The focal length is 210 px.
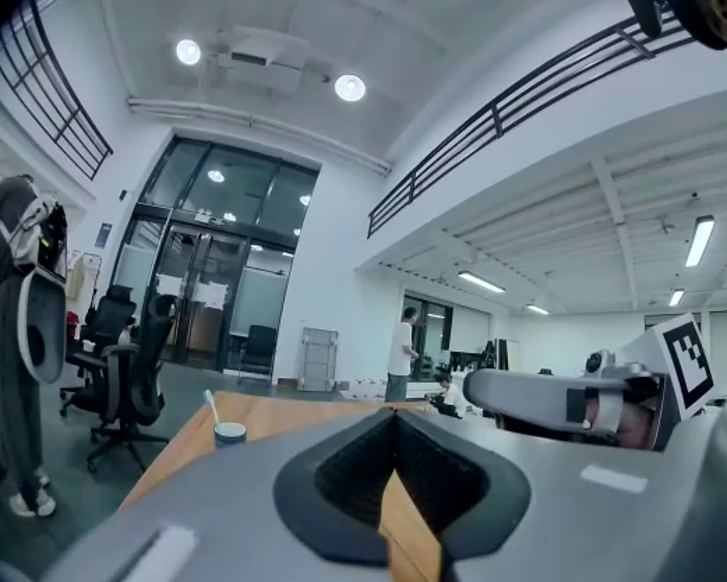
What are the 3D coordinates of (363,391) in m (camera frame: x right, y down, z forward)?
(-0.033, 1.997, 3.905)

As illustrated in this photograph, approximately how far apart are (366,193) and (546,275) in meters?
4.19

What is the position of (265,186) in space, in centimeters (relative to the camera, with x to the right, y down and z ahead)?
(-213.8, -226.7, 422.2)

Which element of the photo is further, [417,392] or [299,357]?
[417,392]

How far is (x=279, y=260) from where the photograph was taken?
4.21 metres

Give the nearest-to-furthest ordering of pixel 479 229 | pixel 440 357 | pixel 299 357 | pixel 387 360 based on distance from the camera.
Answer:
pixel 479 229 < pixel 299 357 < pixel 387 360 < pixel 440 357

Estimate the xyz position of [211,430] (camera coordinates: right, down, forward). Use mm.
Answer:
(-482, 412, 502)

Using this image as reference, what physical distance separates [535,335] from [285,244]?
705.8cm

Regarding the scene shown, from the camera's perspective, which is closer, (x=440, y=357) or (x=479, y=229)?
(x=479, y=229)

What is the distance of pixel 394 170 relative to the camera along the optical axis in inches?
173.57

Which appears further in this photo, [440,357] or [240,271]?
[440,357]

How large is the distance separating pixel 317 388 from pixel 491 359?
16.327ft

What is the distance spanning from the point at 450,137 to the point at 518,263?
2.25 metres

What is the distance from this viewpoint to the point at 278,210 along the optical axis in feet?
14.00

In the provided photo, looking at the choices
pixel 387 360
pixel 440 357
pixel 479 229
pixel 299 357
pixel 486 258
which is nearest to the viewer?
pixel 479 229

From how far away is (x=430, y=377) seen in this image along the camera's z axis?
5.00 meters

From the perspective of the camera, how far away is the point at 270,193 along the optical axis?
13.910ft

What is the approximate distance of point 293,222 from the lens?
4.35m

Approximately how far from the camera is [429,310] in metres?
5.28

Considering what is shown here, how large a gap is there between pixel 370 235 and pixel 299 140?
2.74 m

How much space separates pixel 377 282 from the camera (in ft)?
14.78

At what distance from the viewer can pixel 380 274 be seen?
4.55 metres

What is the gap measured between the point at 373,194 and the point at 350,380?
4.16m
